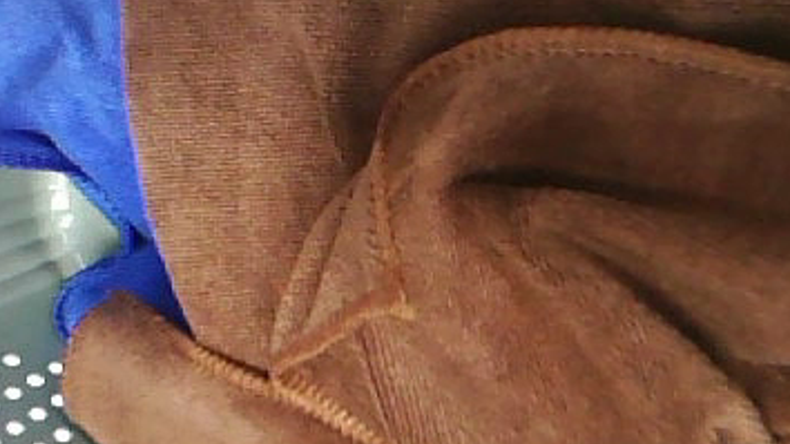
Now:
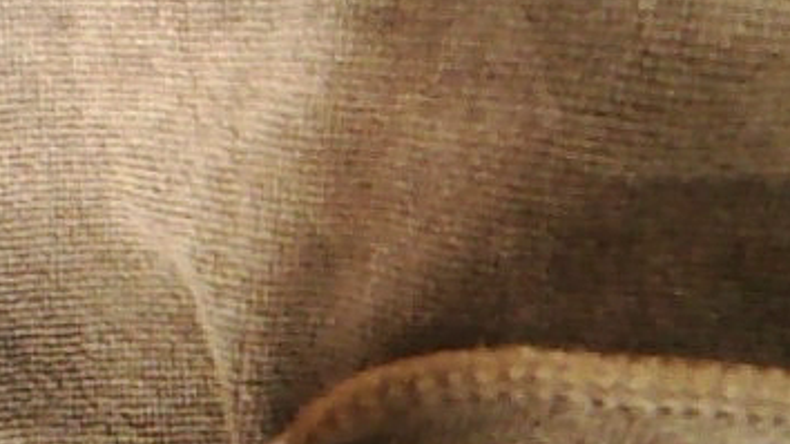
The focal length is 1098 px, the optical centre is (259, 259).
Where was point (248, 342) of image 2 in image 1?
[336, 67]
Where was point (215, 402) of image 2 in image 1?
[316, 119]
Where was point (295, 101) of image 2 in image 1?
out of view
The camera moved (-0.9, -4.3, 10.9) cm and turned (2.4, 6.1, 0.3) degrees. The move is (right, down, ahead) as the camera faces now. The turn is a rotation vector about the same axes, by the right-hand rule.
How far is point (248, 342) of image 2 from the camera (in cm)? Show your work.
In image 1: (336, 67)
Lens distortion: small
Corrected for the turn = (336, 67) rotated by (-2.4, -6.1, -0.3) degrees = (218, 114)
Shift in y = 114 - 342 = -228 px
Pixels from centre = 114 - 259 = -145 px
Depth = (focal length * move down - pixels from centre * move ahead) / shift = (1098 * (-4.3) - (-145) * 10.9) / (-228) = (-4721.4 - (-1580.5)) / (-228) = -3140.9 / (-228) = 13.8 cm
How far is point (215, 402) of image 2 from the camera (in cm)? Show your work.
In image 1: (316, 119)
Lens distortion: small
Corrected for the turn = (316, 119) rotated by (-2.4, -6.1, -0.3) degrees = (198, 166)
Shift in y = 166 - 402 = -236 px
Pixels from centre = 166 - 259 = -93 px
Depth = (focal length * move down - pixels from centre * move ahead) / shift = (1098 * (-4.3) - (-93) * 10.9) / (-236) = (-4721.4 - (-1013.7)) / (-236) = -3707.7 / (-236) = 15.7 cm
